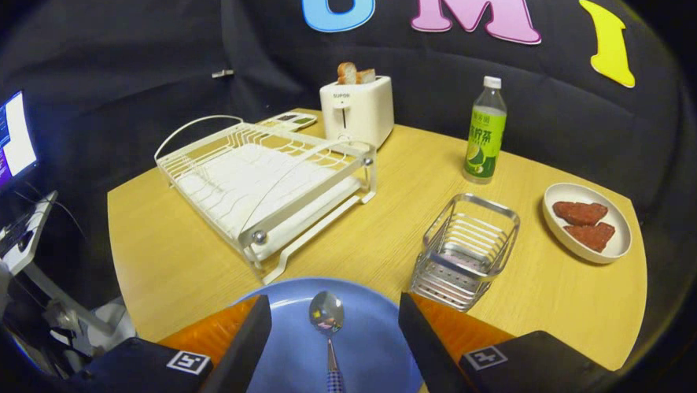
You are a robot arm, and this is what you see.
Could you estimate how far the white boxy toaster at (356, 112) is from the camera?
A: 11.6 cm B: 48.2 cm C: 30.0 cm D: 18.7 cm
B

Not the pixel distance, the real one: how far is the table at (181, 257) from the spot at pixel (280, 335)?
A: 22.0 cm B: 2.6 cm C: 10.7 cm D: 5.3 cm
A

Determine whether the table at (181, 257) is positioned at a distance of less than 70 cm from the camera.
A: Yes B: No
A

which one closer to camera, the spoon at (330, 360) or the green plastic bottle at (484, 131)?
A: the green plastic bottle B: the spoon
B

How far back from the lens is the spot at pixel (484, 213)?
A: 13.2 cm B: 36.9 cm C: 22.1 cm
B

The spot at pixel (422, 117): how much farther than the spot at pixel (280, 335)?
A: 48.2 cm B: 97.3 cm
A

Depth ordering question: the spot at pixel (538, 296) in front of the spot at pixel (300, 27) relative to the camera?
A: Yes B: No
A

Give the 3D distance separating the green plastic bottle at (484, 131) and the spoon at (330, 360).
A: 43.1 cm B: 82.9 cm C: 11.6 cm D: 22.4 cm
A

